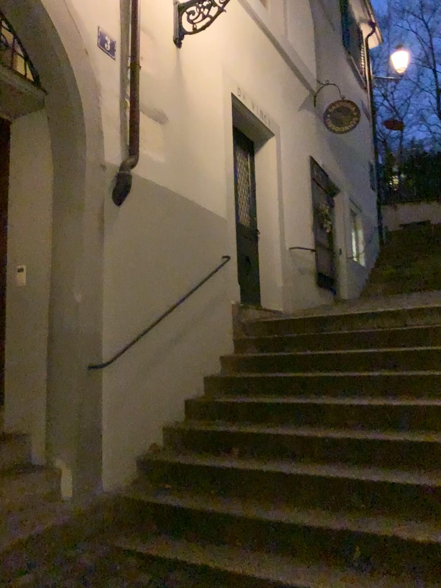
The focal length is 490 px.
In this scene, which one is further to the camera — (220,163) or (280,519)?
(220,163)

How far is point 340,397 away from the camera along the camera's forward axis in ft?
11.9

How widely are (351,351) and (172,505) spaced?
199 cm

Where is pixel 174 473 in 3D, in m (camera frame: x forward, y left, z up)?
(3.36, 0.31, -1.27)

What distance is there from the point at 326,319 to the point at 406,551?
8.91 feet

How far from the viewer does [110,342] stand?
3.40 meters

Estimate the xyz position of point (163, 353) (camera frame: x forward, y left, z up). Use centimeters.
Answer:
(383, 44, -52)

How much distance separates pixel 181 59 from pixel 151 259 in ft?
6.74

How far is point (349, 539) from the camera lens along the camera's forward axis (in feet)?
7.95

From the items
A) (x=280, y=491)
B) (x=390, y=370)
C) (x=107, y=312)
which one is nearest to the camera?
(x=280, y=491)

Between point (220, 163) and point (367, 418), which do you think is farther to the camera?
point (220, 163)

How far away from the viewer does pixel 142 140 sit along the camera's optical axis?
3869mm

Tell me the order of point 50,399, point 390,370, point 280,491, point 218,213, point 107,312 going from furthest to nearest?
point 218,213
point 390,370
point 107,312
point 50,399
point 280,491

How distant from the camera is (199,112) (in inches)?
188

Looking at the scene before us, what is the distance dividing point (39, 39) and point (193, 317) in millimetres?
2357

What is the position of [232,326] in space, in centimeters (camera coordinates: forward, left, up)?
(495, -13, -39)

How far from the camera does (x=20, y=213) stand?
11.7 ft

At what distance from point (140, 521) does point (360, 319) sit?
2.66m

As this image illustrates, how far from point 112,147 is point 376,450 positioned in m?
2.75

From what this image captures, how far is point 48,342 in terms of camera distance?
10.7 feet

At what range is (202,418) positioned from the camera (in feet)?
12.7

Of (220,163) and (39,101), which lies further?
(220,163)

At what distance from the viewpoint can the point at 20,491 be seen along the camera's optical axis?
289 centimetres
